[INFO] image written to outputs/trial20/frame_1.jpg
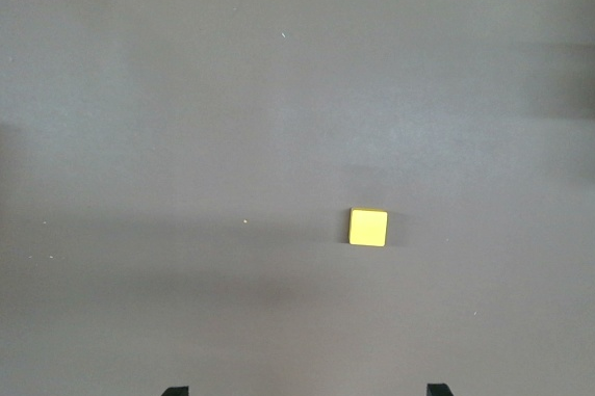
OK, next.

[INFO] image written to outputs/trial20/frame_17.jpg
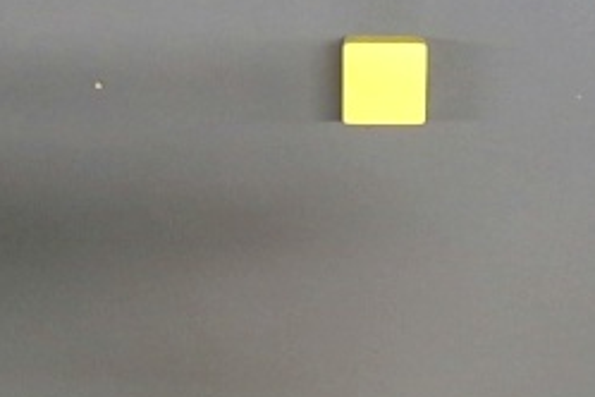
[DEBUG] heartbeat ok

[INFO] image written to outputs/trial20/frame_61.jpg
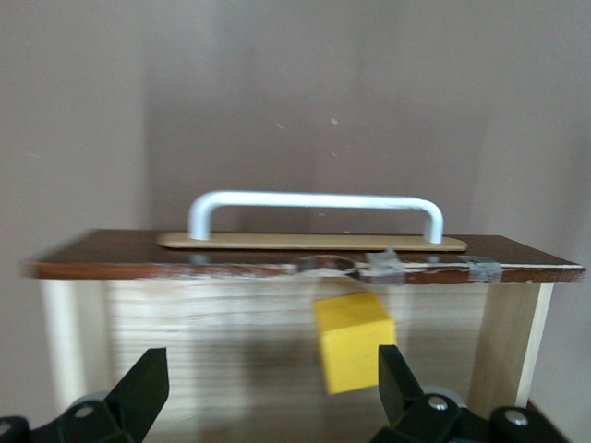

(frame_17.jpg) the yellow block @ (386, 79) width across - 2.0 inches
